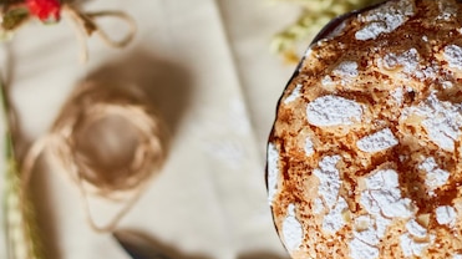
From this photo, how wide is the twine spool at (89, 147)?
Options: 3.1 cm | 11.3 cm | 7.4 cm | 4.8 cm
4.8 cm
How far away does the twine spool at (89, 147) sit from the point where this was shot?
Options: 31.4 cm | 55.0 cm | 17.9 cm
55.0 cm
